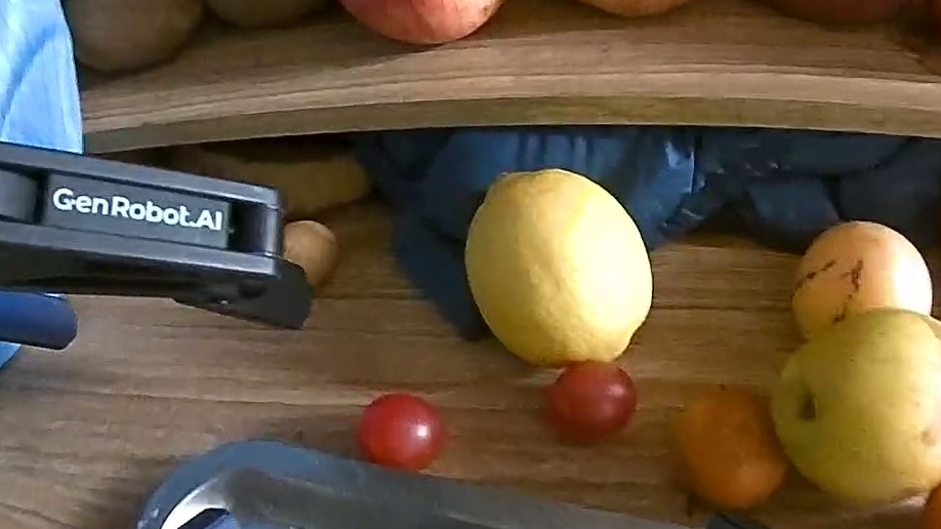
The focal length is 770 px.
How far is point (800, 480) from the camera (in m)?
0.202
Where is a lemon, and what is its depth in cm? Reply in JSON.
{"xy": [558, 268], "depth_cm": 20.8}
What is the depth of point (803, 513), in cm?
19.7
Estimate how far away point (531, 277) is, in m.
0.210
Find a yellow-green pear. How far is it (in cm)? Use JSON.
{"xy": [876, 406], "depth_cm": 16.4}
